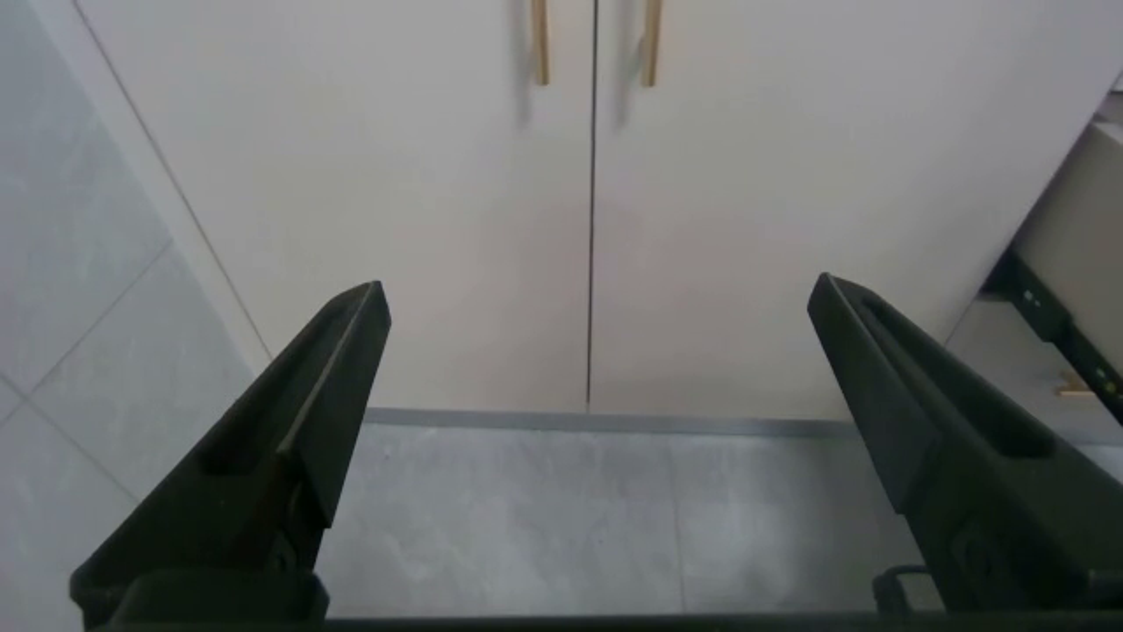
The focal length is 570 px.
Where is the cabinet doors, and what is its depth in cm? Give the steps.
Location: (790, 158)
Endpoints: (595, 209), (1027, 209)
Size in pixels = 1027 - 595 = 432 px
Physical size ≈ 37.4 cm
Depth = focal length * physical size / size in pixels = 570 * 37.4 / 432 = 49.3 cm
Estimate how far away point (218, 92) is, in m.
0.46
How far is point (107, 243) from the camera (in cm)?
50.6
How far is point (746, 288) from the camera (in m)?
0.57
